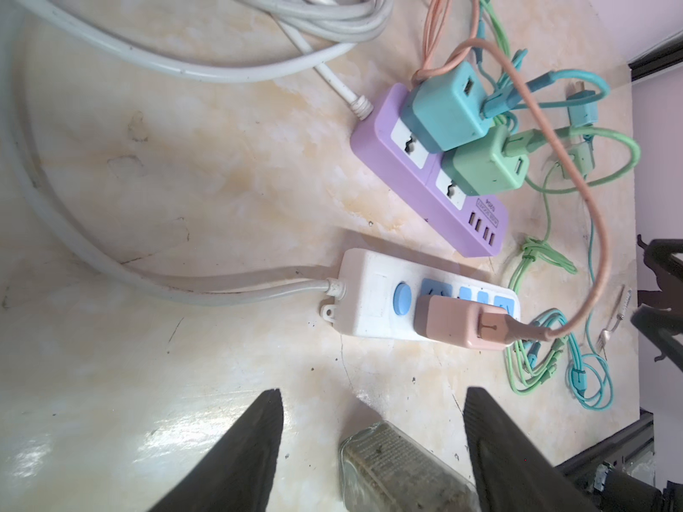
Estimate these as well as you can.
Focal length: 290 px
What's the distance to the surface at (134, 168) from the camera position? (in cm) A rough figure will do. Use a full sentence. Seen from the camera, the surface at (134, 168) lies at a depth of 15 centimeters.
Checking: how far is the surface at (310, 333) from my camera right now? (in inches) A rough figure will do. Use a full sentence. The surface at (310, 333) appears at a camera distance of 8 inches.
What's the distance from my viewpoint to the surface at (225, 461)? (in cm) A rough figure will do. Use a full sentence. Relative to the camera, the surface at (225, 461) sits at a depth of 7 centimeters.
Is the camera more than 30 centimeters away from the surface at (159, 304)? no
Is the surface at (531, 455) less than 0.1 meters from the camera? yes
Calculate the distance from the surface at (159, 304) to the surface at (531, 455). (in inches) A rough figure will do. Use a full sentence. The distance from the surface at (159, 304) to the surface at (531, 455) is 6 inches.
